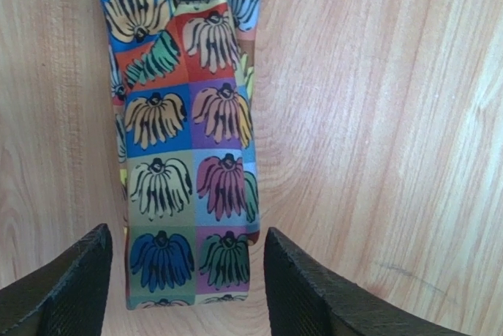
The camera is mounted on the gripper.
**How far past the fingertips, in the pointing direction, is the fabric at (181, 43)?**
0.038 meters

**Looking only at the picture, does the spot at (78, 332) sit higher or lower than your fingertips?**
lower

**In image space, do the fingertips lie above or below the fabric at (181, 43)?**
below

